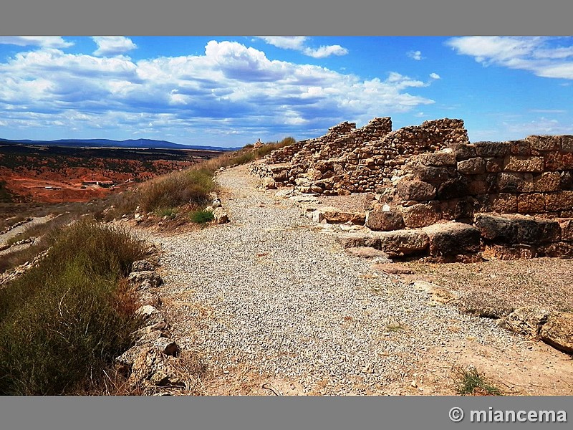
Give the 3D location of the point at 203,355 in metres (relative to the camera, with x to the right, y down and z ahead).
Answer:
(-0.90, 1.52, 4.32)

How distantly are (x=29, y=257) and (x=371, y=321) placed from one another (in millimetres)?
10014

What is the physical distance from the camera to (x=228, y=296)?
5855 mm

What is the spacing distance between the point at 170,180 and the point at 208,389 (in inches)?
434

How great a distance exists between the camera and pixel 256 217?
36.6 feet

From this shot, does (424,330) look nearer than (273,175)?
Yes

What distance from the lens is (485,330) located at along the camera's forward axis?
4965 millimetres

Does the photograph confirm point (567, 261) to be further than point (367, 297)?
Yes

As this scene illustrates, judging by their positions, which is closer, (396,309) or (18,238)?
(396,309)

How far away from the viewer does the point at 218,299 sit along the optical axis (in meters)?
5.75

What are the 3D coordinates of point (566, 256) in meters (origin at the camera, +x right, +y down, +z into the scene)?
(5.76, 0.86, 8.19)

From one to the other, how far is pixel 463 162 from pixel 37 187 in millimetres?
37509

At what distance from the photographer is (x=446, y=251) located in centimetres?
778

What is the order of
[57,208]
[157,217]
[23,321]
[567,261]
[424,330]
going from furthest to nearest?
[57,208] → [157,217] → [567,261] → [424,330] → [23,321]

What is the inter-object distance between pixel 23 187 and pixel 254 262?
35364 mm

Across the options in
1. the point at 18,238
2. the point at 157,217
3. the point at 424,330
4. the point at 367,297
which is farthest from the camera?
the point at 18,238

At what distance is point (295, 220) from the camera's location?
35.0 ft

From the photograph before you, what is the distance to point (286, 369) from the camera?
4055mm

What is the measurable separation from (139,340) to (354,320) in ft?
8.53

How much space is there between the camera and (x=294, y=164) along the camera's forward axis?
18625 mm

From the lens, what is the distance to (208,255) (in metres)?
7.92

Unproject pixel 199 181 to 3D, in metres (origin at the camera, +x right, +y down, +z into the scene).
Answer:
(-3.27, -1.25, 15.00)

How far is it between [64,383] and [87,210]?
16918 mm
